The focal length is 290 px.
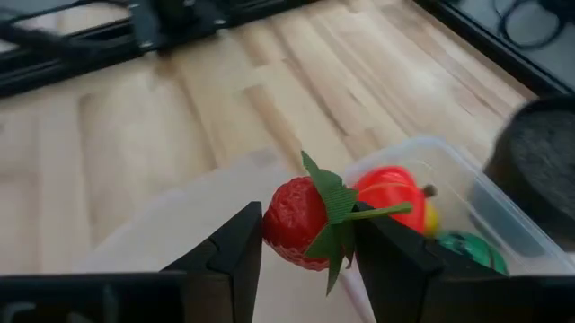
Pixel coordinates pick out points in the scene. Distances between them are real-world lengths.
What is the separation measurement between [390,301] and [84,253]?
29.4 cm

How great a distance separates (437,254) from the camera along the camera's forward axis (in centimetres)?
6.7

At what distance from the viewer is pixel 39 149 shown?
1.113ft

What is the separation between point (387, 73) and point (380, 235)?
0.36 m

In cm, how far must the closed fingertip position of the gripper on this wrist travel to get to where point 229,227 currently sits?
3.8

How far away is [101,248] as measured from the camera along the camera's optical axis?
273mm

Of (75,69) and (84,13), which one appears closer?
(75,69)

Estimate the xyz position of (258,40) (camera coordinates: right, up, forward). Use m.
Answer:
(-0.041, 0.185, 0.437)

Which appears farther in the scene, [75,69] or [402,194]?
[75,69]

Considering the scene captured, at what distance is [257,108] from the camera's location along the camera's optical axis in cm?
36.5

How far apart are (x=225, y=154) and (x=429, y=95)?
0.27m

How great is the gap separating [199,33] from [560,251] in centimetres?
45.8

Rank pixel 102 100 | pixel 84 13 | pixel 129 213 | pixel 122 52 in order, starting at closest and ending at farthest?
pixel 129 213
pixel 102 100
pixel 122 52
pixel 84 13

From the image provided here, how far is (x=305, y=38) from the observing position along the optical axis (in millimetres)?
437

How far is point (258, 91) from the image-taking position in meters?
0.38

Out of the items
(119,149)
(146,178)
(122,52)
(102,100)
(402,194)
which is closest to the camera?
(402,194)

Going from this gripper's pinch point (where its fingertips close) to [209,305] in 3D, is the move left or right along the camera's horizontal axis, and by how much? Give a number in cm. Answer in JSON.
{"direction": "left", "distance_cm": 2.3}

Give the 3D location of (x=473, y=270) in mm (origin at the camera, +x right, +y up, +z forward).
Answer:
(39, -22, 60)

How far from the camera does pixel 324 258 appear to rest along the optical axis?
97 mm

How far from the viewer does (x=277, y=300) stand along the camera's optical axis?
0.24 m

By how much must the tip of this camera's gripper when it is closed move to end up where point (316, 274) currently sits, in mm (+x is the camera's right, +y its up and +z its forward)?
(17, -78, 146)

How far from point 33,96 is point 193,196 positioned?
0.28 metres

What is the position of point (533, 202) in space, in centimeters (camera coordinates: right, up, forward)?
(16.8, -2.6, 19.5)

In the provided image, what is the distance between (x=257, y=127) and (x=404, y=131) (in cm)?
17.3

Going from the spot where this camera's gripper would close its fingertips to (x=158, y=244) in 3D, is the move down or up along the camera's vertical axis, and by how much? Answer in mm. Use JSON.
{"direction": "down", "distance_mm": 57}

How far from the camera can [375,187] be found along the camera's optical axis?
0.20 m

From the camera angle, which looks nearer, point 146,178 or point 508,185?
point 508,185
